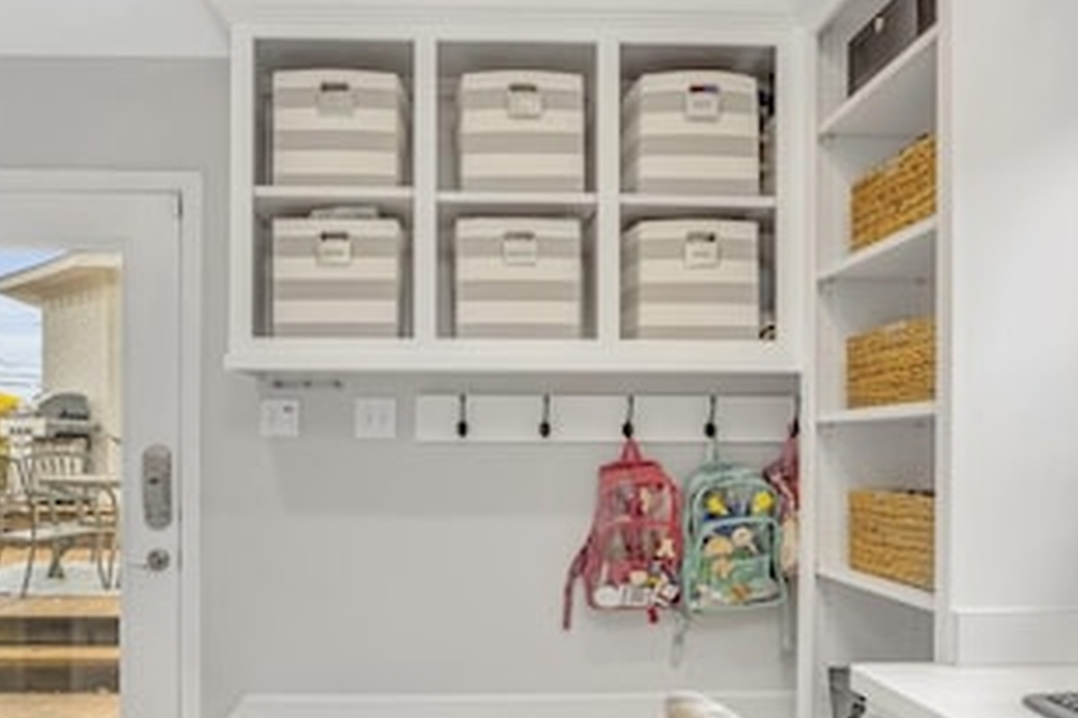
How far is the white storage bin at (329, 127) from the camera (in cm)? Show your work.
Opposite edges: (268, 127), (407, 127)
True size ~ 33.9 cm
Size in the image = 407 - 268 = 139 px
Focal length ~ 1060 px
Distance from the camera = focal length * true size / size in the image = 1060 * 33.9 / 139 = 258.5 cm
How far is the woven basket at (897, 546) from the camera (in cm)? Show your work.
Opposite edges: (891, 487), (891, 583)
True size ~ 20.1 cm
Size in the image = 583 - 487 = 96 px
Distance from the camera = focal length * true size / size in the image = 1060 * 20.1 / 96 = 221.9 cm
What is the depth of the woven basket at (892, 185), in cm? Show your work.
Opposite edges: (932, 135), (851, 250)
True size ~ 29.5 cm
Size in the image = sqrt((932 - 851)**2 + (250 - 135)**2) = 141 px
Distance from the camera = focal length * true size / size in the image = 1060 * 29.5 / 141 = 221.8 cm
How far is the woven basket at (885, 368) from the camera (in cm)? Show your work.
Opposite edges: (843, 364), (937, 364)
True size ~ 19.9 cm
Size in the image = 937 - 843 = 94 px
Distance from the camera = focal length * true size / size in the image = 1060 * 19.9 / 94 = 224.4 cm
